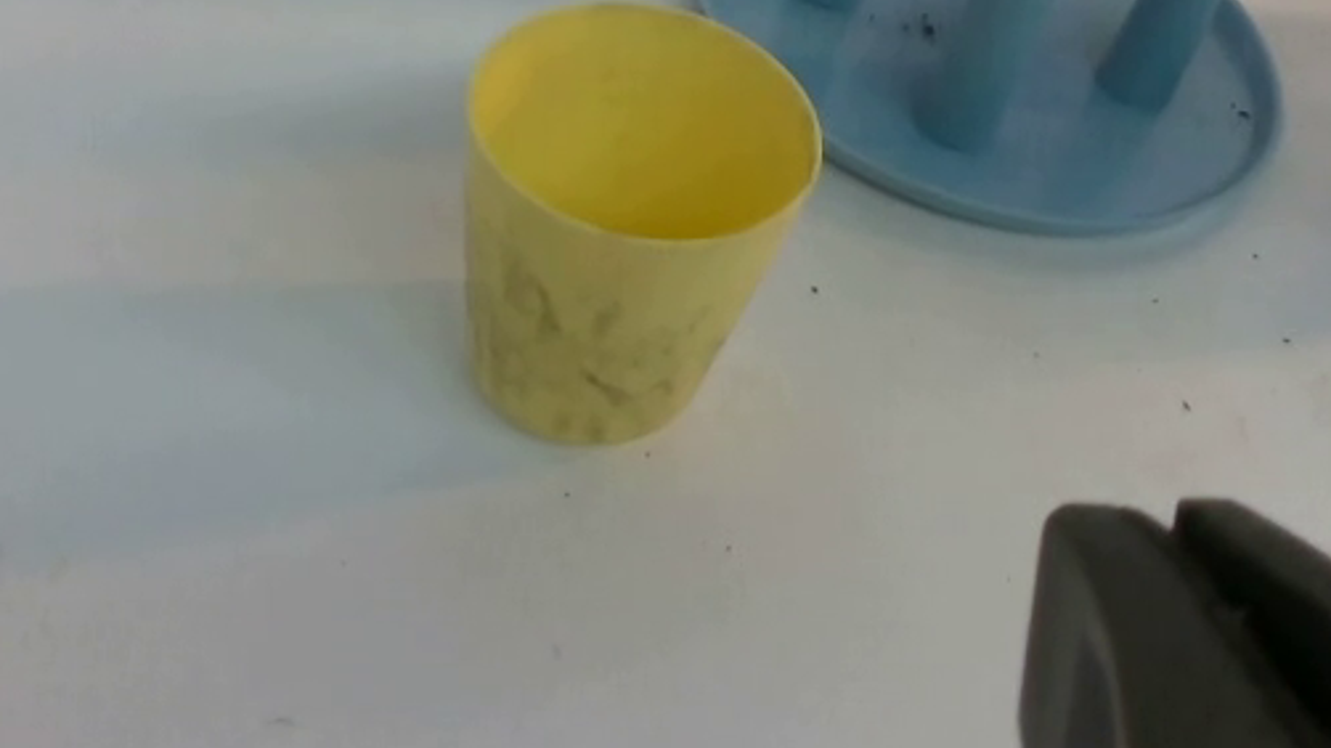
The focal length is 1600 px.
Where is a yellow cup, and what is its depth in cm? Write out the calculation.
Pixel: (645, 144)
Opposite edges: (644, 6), (644, 431)
Apparent size = 431 - 6 = 425 px
Real size: about 10.4 cm
Distance from the camera = focal length * real size / apparent size = 1600 * 10.4 / 425 = 39.2 cm
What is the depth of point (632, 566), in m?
0.378
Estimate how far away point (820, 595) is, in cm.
37.9
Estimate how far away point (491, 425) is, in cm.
40.2
